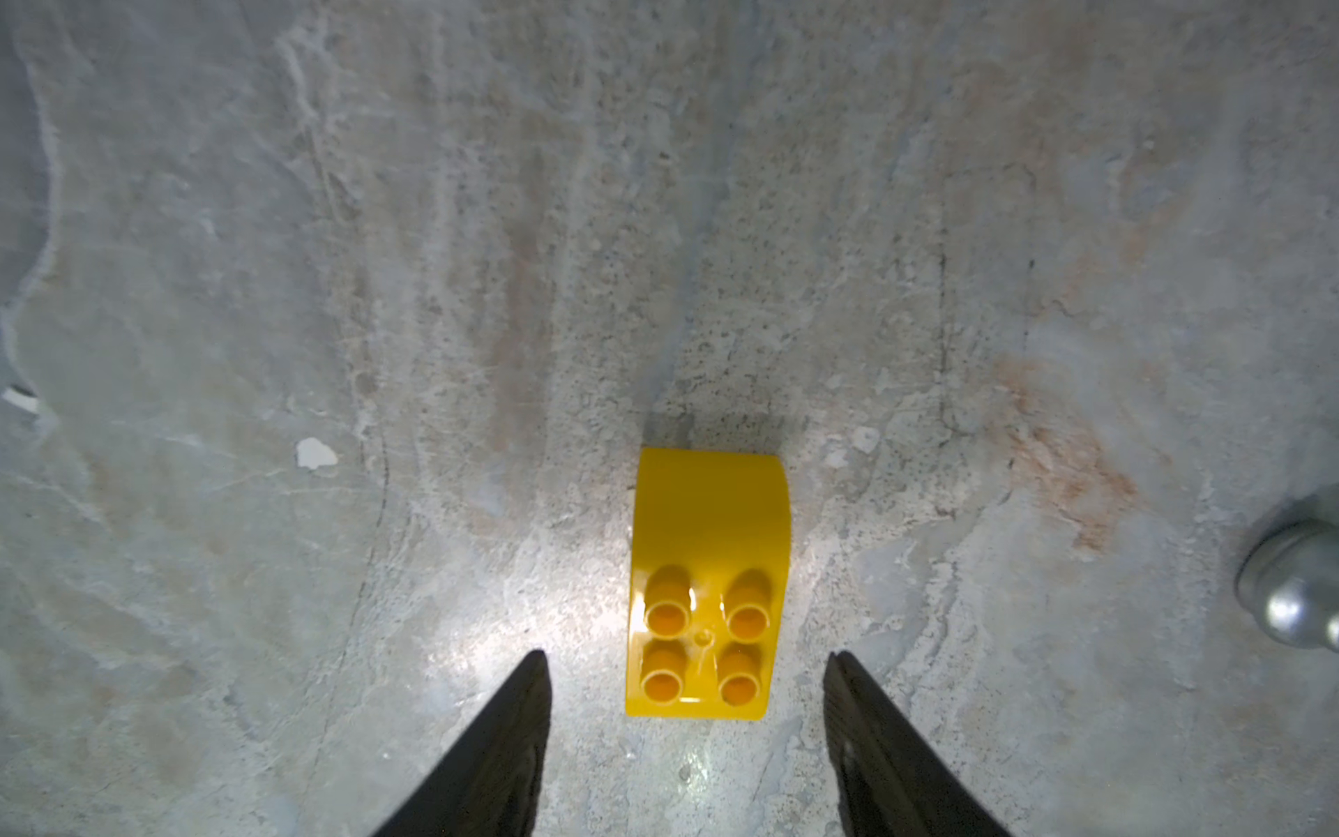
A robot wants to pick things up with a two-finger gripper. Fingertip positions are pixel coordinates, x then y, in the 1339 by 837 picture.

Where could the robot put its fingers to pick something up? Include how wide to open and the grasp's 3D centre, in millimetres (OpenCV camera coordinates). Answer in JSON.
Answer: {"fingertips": [[585, 569], [815, 580]], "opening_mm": 56, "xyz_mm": [5, 37, 114]}

